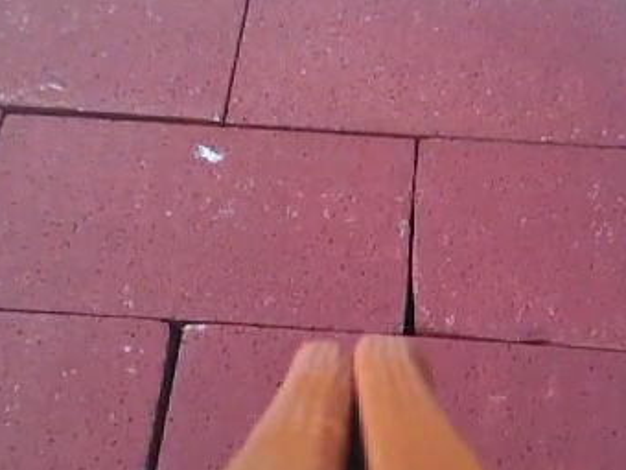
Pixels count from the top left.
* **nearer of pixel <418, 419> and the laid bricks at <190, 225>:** pixel <418, 419>
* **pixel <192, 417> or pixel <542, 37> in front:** pixel <192, 417>
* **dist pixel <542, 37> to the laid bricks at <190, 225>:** 241mm
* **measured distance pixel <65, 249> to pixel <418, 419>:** 424mm
